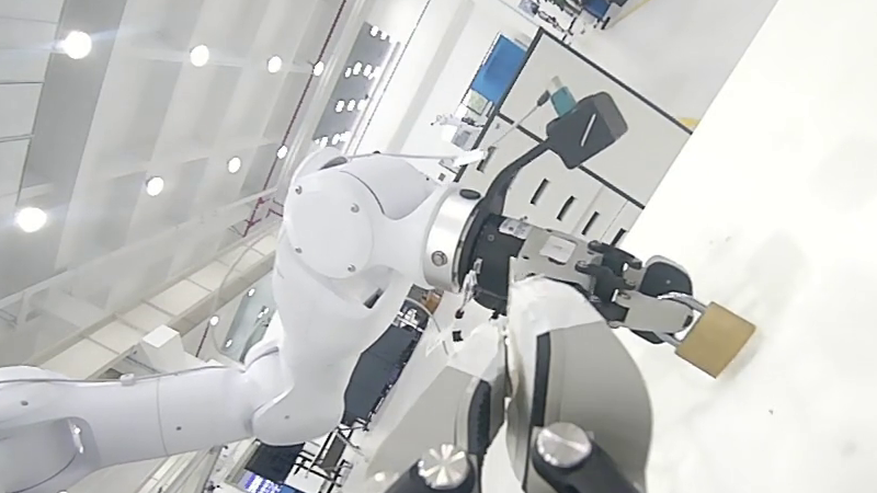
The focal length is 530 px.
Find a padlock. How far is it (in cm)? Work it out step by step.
Location: (718, 339)
Opposite edges: (695, 366), (735, 313)
Size in pixels = sqrt((735 - 695)^2 + (366 - 313)^2) = 66 px
Actual size: about 4.4 cm
Depth = focal length * actual size / size in pixels = 530 * 4.4 / 66 = 35.3 cm
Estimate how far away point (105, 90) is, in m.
3.450
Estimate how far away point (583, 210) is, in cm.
199.0
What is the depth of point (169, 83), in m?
3.943
